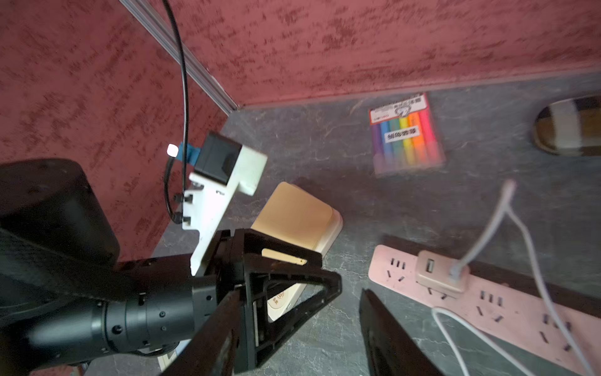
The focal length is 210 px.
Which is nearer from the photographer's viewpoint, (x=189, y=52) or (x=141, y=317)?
(x=141, y=317)

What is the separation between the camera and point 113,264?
13.7cm

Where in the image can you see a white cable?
[493, 229]

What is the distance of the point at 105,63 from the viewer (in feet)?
1.523

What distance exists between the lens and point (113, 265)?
0.137 m

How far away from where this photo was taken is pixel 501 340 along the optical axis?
20.9 cm

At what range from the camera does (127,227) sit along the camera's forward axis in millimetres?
535

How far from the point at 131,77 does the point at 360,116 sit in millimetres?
541

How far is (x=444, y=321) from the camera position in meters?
0.234

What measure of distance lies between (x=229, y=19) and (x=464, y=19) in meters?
0.423

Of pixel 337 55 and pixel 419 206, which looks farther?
pixel 337 55

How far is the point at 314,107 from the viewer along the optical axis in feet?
1.650

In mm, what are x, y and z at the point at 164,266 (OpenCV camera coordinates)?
(-97, 56, 154)

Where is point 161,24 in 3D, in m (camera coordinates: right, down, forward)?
(-0.333, -0.365, 0.517)

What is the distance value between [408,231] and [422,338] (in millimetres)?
115

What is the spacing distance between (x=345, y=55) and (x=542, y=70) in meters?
0.296

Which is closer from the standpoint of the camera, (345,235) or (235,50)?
(345,235)

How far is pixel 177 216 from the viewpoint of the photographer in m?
0.158
